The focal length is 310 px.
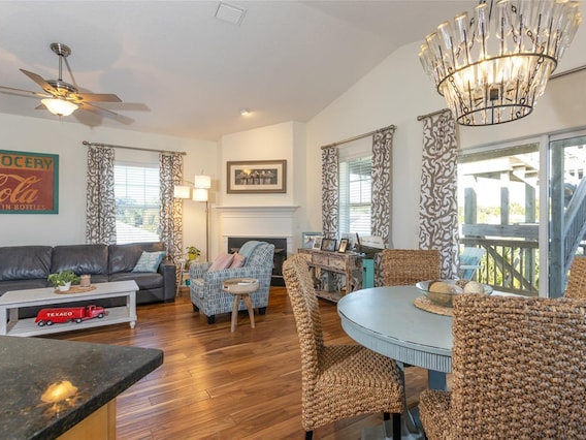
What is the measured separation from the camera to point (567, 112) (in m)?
2.44

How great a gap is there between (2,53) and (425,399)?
186 inches

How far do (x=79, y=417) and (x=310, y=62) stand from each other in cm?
424

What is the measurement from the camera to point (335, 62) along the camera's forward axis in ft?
13.5

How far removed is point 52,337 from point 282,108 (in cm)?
412

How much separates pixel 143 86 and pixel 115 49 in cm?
77

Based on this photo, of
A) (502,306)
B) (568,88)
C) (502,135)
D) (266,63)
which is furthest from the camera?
(266,63)

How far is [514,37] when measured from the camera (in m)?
1.42

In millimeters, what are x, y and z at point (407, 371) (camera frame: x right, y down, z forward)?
(930, 1228, 2516)

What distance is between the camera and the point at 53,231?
5025 mm

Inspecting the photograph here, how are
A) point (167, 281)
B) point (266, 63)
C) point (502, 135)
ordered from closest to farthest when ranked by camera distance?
point (502, 135) → point (266, 63) → point (167, 281)

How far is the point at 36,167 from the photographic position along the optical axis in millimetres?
4882

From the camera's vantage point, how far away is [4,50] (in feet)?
10.8

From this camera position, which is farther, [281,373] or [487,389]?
[281,373]

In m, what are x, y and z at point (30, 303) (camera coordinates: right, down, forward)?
(-2.52, 0.80, 3.15)

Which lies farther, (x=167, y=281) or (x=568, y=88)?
(x=167, y=281)

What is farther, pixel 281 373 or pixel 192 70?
pixel 192 70

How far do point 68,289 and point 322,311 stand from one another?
2.90 metres

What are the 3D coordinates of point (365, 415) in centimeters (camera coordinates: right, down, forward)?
(47, 125, 200)

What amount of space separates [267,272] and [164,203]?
9.26 ft

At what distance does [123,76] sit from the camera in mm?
3887

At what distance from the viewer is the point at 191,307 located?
174 inches

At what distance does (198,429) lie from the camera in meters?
1.86
